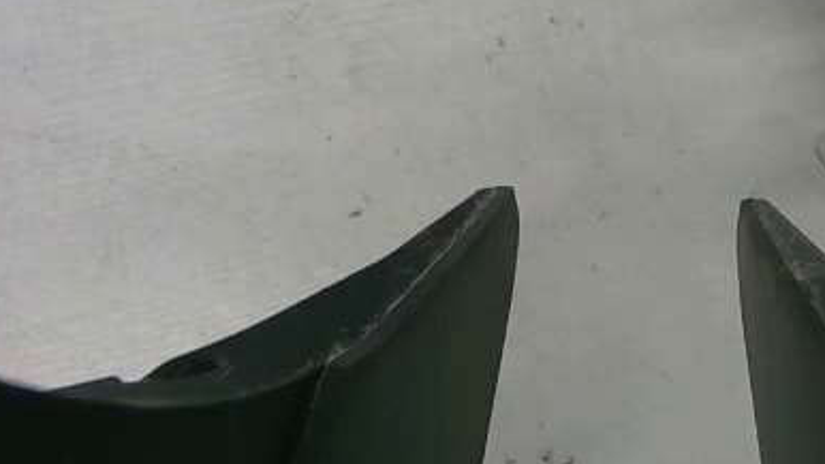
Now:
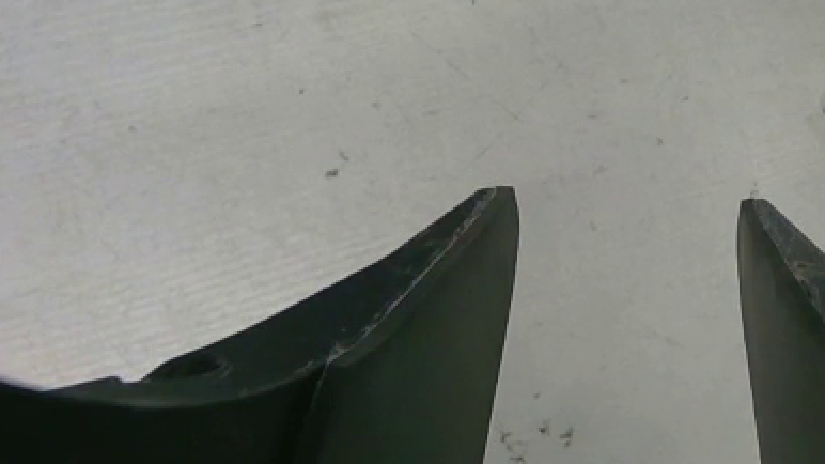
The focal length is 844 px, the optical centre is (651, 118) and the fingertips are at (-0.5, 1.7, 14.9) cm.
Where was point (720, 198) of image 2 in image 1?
[712, 244]
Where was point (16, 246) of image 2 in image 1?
[65, 275]
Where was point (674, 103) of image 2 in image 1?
[672, 155]
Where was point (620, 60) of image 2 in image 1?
[623, 115]
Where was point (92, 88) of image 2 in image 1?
[140, 131]
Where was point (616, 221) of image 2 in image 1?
[617, 263]
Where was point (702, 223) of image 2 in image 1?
[696, 266]
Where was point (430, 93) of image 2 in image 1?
[448, 141]
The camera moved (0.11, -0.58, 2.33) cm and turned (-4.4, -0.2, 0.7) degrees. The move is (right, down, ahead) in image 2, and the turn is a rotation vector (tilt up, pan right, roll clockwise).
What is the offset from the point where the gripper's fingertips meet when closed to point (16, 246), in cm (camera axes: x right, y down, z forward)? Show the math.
Match in image 1: (65, 275)
Lens distortion: small
Without the rotation = (65, 275) rotated by (4.4, 0.2, -0.7) degrees = (78, 215)
Disparity in x = 78 − 16 = 62 px
Pixels from centre = 78 − 651 = -573 px
Depth = (focal length × move right − pixels from centre × move ahead) / disparity = (844 × 0.11 − (-573) × 2.33) / 62 = (92.84 − (-1335.09)) / 62 = 1427.93 / 62 = 23.0 cm
Right of the camera ≈ -17.6 cm
Down from the camera ≈ 3.6 cm
Offset = (right, down, depth) − fingertips = (-17.6, 3.6, 23.0) − (-0.5, 1.7, 14.9) = (-17.1, 1.9, 8.1) cm
Between the fingers? no
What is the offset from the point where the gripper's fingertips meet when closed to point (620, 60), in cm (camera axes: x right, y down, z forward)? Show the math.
Match in image 1: (623, 115)
Lens distortion: small, but the point shifts too little to triangulate reliably
Estimated depth ≈ 30.3 cm
Right of the camera = (x − centre x) × depth / focal length = (620 − 651) × 30.3 / 844 = -1.1 cm
Down from the camera = (y − centre y) × depth / focal length = (60 − 118) × 30.3 / 844 = -2.1 cm
Offset = (right, down, depth) − fingertips = (-1.1, -2.1, 30.3) − (-0.5, 1.7, 14.9) = (-0.6, -3.8, 15.4) cm
Between the fingers? no
